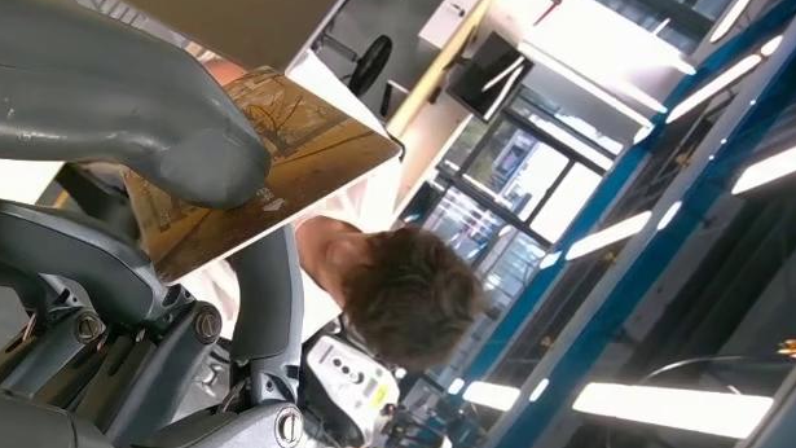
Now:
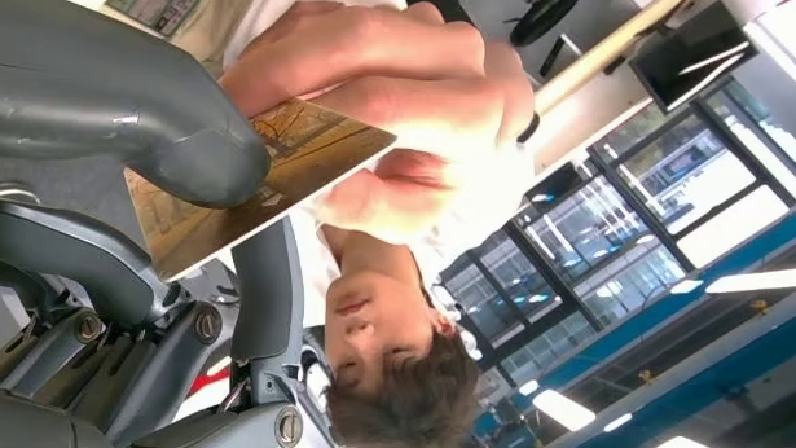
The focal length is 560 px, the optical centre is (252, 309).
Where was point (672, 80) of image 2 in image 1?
[480, 96]
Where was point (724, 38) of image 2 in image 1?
[506, 58]
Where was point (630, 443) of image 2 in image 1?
[555, 404]
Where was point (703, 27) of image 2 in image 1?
[489, 53]
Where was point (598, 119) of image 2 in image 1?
[437, 140]
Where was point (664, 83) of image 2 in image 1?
[476, 99]
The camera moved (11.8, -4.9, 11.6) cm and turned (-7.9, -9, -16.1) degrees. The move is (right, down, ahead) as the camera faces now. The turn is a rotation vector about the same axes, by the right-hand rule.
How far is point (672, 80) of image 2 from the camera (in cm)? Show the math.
In image 1: (480, 96)
Lens distortion: small
Without the rotation = (480, 96) rotated by (7.9, 9, 16.1) degrees = (680, 76)
Shift in x = 680 - 672 = 8 px, too small to triangulate
Depth ≈ 216.4 cm
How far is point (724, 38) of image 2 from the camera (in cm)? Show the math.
In image 1: (506, 58)
Lens distortion: small
Without the rotation = (506, 58) rotated by (7.9, 9, 16.1) degrees = (729, 38)
Shift in x = 729 - 724 = 5 px, too small to triangulate
Depth ≈ 208.0 cm
